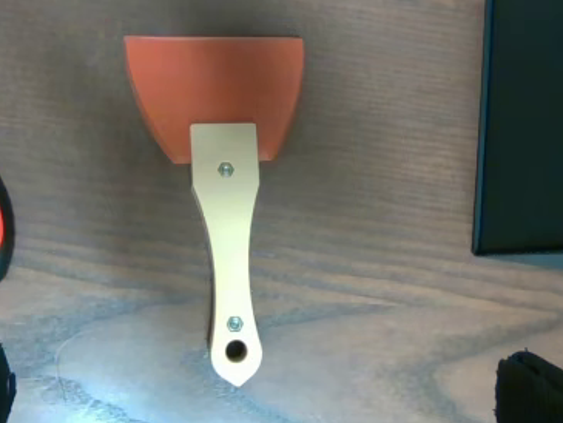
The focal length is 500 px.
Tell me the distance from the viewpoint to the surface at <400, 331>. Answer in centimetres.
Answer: It's roughly 27.4 centimetres from the lens.
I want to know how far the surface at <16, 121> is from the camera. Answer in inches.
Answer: I'd say 9.7 inches.
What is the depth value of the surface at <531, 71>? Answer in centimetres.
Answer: Its depth is about 26.0 centimetres.
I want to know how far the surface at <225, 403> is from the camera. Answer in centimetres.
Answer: Estimated at 25.1 centimetres.
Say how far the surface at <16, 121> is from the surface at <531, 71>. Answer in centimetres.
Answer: About 26.5 centimetres.
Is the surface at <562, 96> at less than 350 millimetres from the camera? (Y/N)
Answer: Y.
